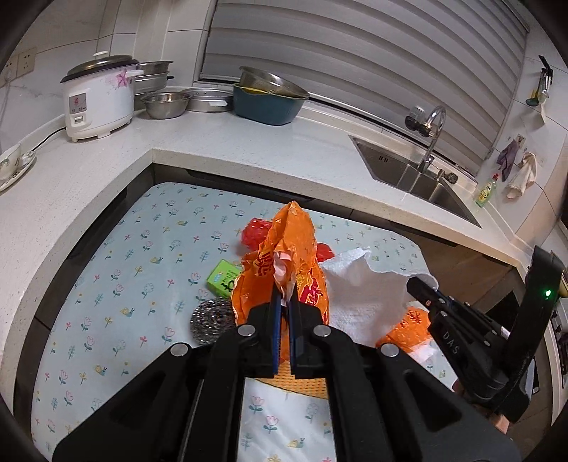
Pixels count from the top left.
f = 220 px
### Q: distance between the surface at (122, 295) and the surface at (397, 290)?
35.8 centimetres or so.

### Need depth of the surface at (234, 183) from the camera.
The camera is 46.9 centimetres from the surface at (234, 183).

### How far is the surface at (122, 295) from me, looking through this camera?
Close to 24.2 centimetres.

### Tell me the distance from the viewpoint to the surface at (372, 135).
That's 88.6 centimetres.

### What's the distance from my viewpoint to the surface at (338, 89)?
Maybe 81.0 centimetres.

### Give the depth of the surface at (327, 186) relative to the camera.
45.7 centimetres.

